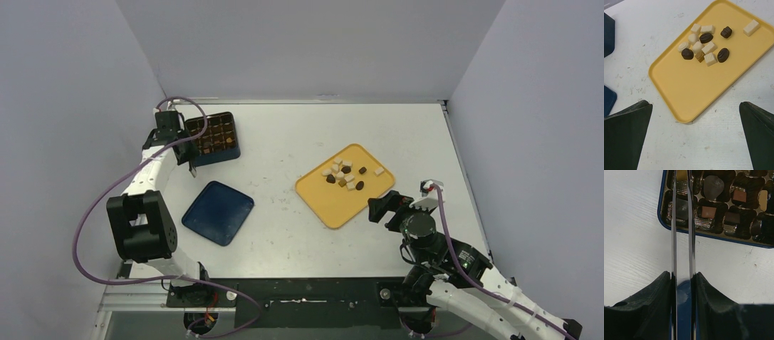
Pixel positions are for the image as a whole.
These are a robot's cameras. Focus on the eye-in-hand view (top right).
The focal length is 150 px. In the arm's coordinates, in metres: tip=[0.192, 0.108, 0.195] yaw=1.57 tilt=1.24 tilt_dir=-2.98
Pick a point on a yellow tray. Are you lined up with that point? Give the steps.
Yellow tray: at (690, 88)
Going straight down, the gripper lands at: (735, 121)
Gap right in the picture ≈ -0.107 m
Gap up in the picture ≈ 0.087 m
Picture right, in the arm's axes = (cos(yaw), sin(yaw)) = (cos(1.57), sin(1.57)) = (0.001, 1.000)
Picture up, in the arm's axes = (-sin(yaw), cos(yaw)) = (-1.000, 0.001)
Move = gap right * picture right + gap up * picture up = -0.107 * (0.001, 1.000) + 0.087 * (-1.000, 0.001) = (-0.087, -0.107) m
Target = tip + move = (0.192, 0.108) + (-0.087, -0.107) = (0.105, 0.001) m
Length of the move = sqrt((-0.087)^2 + (-0.107)^2) = 0.138 m
Lined up (within 0.02 m)? 0.138 >= 0.02, so no
